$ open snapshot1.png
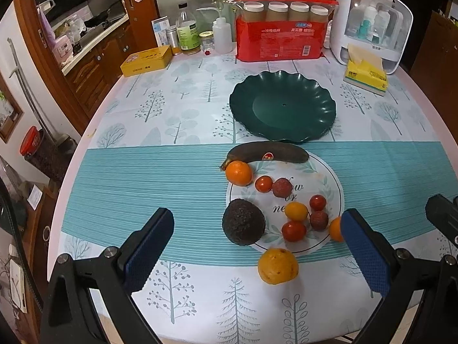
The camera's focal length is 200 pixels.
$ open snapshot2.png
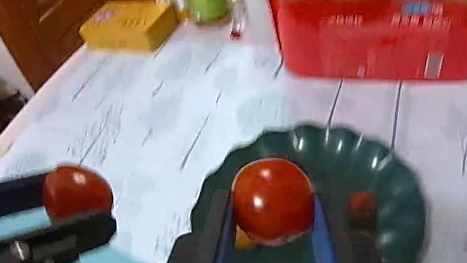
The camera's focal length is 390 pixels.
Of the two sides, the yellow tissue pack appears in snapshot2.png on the left.
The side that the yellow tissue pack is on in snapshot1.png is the right.
